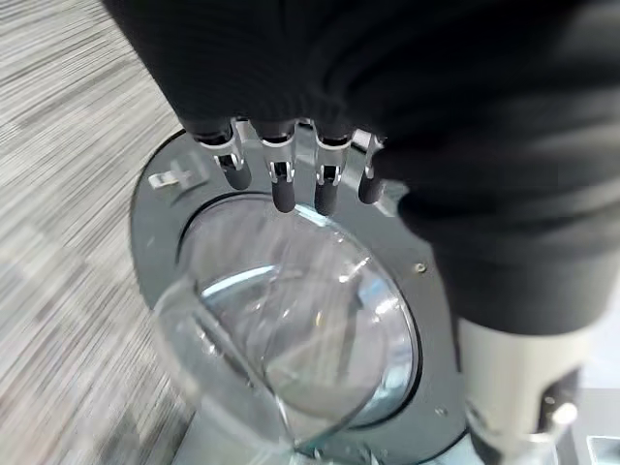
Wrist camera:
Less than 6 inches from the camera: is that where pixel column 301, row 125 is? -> No.
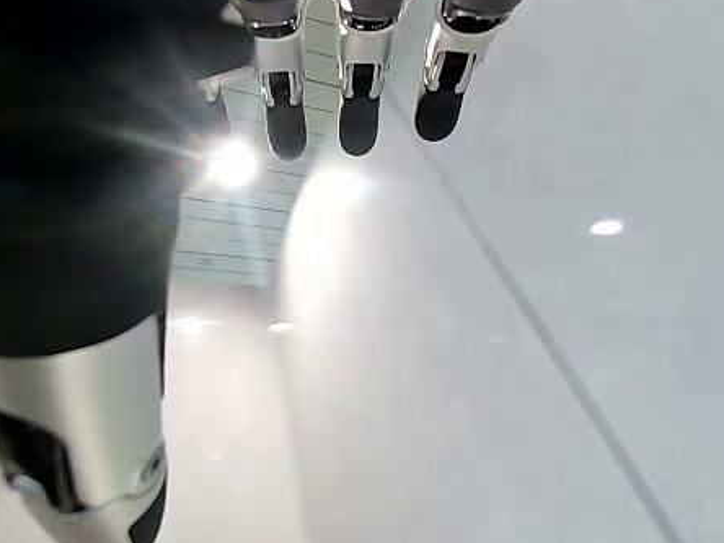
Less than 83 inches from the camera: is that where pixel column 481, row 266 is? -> Yes.
